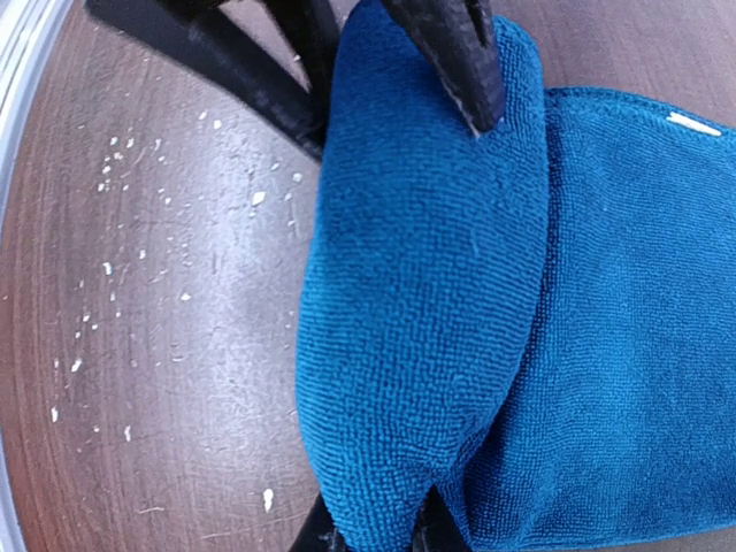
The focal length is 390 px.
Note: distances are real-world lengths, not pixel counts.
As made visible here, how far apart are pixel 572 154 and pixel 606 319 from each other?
0.165 feet

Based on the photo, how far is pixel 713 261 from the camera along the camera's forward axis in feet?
0.310

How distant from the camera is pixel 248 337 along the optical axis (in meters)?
0.123

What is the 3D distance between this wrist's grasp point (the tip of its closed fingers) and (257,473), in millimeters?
49

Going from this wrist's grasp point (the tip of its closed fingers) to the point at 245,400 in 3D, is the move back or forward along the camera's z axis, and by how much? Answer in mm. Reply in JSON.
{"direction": "forward", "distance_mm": 28}

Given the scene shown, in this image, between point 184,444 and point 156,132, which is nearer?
point 184,444

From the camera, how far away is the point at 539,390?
9.5 centimetres

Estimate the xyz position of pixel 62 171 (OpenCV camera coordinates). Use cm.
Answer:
(-16.2, -5.3, 15.4)

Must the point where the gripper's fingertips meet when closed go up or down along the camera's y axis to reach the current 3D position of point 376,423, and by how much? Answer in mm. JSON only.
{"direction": "up", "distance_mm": 29}

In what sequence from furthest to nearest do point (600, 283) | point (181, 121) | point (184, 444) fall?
point (181, 121)
point (184, 444)
point (600, 283)

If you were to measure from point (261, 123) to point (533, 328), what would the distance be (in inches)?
4.59

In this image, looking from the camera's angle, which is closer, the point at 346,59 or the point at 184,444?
the point at 346,59

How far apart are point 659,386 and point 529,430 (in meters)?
0.045

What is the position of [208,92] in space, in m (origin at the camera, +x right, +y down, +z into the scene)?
(-0.070, -0.076, 0.143)

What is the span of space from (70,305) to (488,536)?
0.185m

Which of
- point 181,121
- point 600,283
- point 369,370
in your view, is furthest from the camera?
point 181,121

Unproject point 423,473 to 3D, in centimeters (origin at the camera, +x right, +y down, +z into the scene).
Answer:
(0.9, 3.6, 6.5)

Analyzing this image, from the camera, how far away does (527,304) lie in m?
0.078

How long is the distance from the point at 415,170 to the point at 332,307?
1.14 inches

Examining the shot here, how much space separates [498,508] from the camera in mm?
89

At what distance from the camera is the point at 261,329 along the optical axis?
123mm

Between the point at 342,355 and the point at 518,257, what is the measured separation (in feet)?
0.131

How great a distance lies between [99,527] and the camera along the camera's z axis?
0.122m

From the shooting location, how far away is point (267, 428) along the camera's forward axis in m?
0.118

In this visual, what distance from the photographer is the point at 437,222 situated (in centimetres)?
6.8

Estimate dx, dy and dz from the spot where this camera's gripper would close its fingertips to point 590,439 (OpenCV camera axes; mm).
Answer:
(60, -7, 0)

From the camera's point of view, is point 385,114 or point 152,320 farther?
point 152,320
